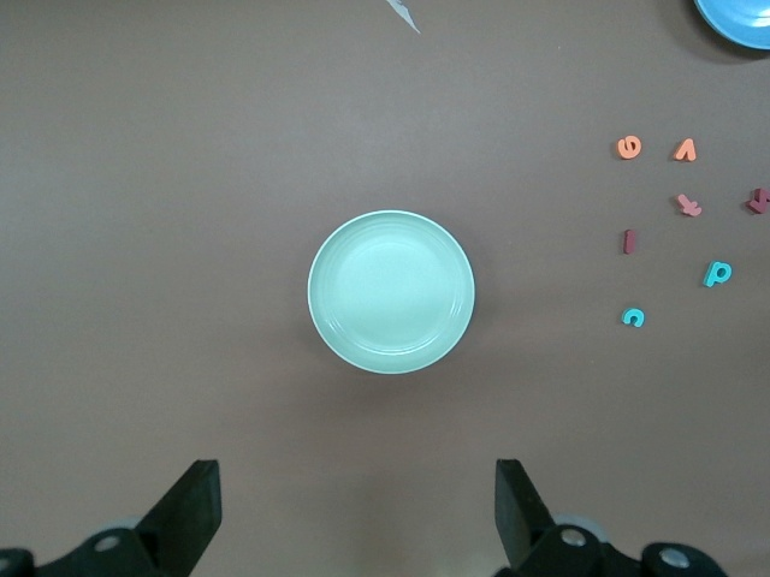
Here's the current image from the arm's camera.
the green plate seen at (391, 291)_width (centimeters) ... 20
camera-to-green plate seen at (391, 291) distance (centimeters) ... 57
